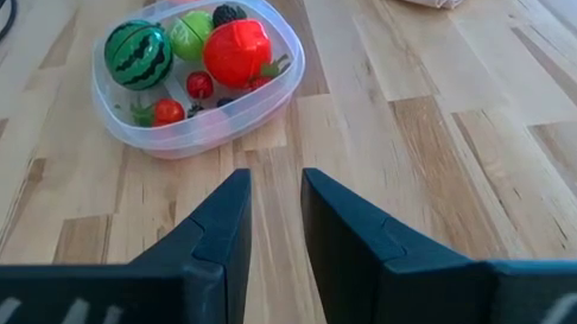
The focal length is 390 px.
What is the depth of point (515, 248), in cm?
22.5
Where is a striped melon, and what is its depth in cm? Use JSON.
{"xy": [138, 46], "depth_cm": 30.6}
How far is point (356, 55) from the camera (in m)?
0.356
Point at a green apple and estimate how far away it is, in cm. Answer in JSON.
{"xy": [191, 29], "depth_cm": 32.8}
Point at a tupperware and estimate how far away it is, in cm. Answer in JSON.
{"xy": [178, 140], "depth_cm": 26.6}
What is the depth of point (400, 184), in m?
0.263
